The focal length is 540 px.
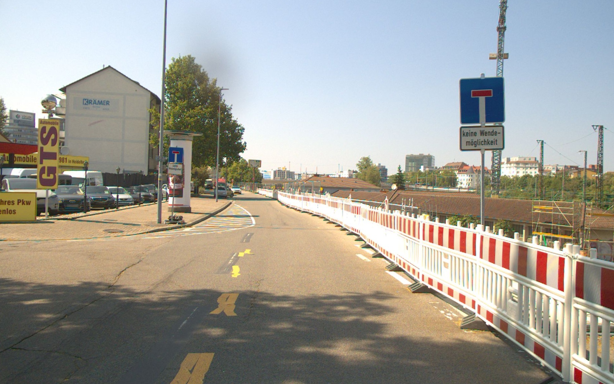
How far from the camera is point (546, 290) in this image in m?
4.52

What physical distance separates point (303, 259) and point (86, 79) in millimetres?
63968

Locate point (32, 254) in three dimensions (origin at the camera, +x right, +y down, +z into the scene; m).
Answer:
(-6.20, 1.34, 12.35)

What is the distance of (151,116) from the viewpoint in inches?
2768

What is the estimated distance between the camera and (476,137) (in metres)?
7.37

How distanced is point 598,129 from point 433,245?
263 feet

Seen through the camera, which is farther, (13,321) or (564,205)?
(564,205)

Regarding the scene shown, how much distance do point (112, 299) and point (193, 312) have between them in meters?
1.44

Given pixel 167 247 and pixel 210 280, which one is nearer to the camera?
pixel 210 280

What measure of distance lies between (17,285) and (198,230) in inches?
470

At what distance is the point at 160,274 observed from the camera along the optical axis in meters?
9.64

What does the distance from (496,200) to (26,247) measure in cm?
5803

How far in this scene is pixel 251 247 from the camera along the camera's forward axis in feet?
47.0

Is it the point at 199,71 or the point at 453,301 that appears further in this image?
the point at 199,71

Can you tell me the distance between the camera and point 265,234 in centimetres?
1842

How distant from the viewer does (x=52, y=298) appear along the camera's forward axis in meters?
7.44

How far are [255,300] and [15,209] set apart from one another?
53.4 ft

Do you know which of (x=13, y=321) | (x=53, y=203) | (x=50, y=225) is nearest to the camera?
(x=13, y=321)

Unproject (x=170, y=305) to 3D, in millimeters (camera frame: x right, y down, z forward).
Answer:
(-1767, 1398, 7063)

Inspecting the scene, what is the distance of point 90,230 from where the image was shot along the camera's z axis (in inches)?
765

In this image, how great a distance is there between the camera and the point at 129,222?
71.8 feet

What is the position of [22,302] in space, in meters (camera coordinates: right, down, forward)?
(-3.70, 1.37, 7.12)

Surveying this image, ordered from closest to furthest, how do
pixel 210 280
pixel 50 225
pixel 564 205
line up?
1. pixel 210 280
2. pixel 50 225
3. pixel 564 205
